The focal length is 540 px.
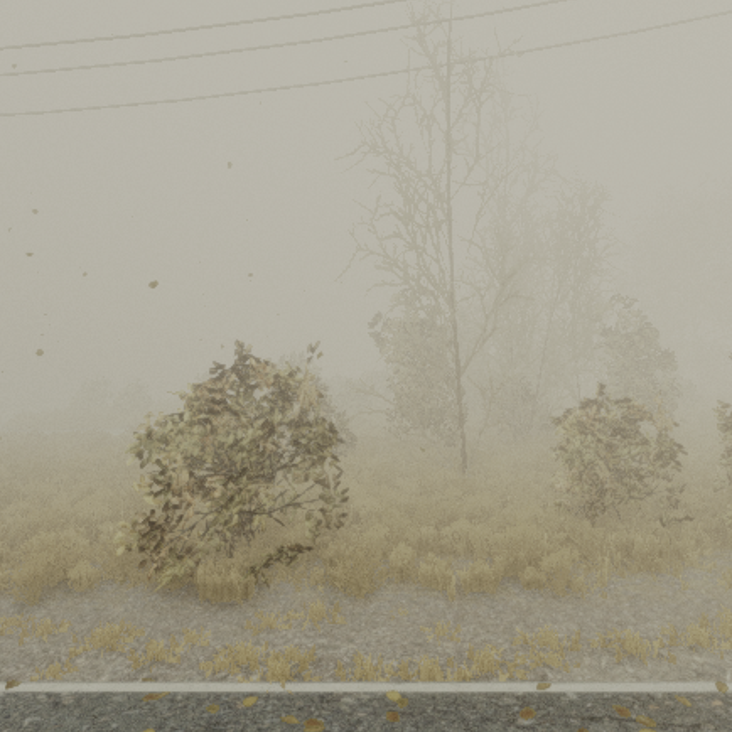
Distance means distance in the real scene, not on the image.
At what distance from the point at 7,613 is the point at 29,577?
1.68 feet

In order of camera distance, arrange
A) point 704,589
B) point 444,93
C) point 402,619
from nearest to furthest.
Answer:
1. point 402,619
2. point 704,589
3. point 444,93

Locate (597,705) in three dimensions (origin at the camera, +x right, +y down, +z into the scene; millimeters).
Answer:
(1845, 2702, 4290)

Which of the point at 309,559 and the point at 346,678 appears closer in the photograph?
the point at 346,678

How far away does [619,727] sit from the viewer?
13.1 feet

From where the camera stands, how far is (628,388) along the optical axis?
1646cm

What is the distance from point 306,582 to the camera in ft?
23.7

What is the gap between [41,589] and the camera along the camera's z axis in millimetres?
7250

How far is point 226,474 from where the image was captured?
7624 mm

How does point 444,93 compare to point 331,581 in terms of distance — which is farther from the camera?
point 444,93

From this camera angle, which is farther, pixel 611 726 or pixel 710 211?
pixel 710 211

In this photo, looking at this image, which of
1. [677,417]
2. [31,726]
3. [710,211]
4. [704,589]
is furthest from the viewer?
[710,211]

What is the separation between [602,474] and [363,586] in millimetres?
4320

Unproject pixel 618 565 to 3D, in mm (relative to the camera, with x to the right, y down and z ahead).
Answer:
(3471, 2752, 7402)

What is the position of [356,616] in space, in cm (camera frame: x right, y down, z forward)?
(-10, 295, 637)

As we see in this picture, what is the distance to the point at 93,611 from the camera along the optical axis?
6848mm

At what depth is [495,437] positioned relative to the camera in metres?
17.6

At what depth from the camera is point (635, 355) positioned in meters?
16.1

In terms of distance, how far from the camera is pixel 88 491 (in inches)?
483

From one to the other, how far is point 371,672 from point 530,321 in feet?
45.1

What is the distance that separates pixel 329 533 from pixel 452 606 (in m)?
2.92
